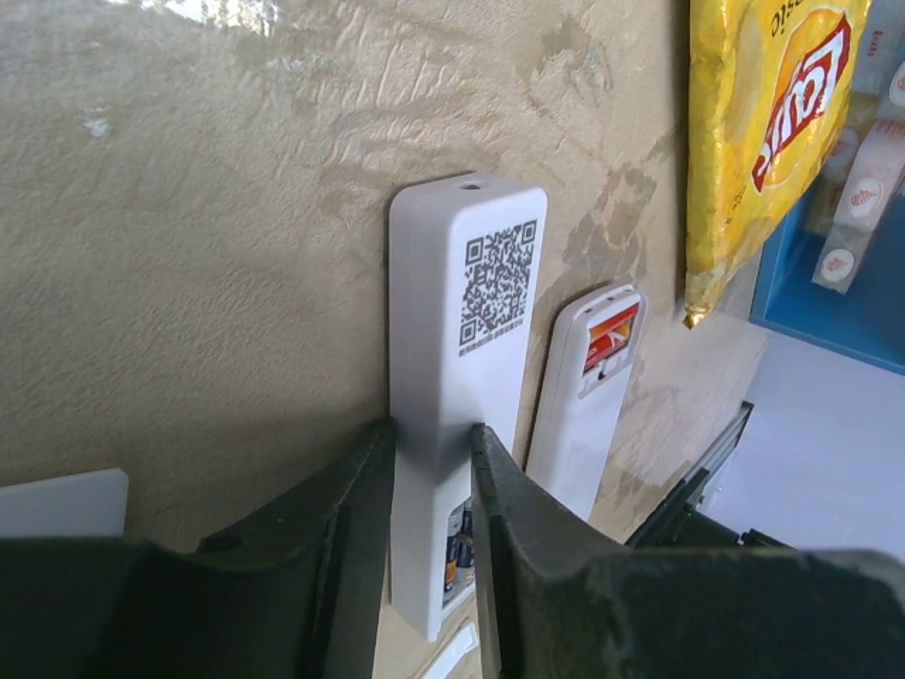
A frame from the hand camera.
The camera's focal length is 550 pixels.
Horizontal move in the image needed to bring the yellow chips bag at (771,62) to the QR label at (498,258): left.
Sliding the yellow chips bag at (771,62) over to the QR label at (498,258) would move it in the image in this vertical direction: down.
